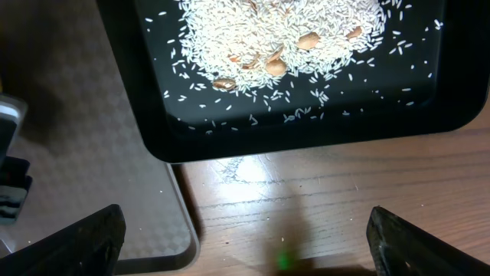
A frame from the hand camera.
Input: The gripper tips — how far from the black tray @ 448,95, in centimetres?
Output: Looks like 21.7cm.
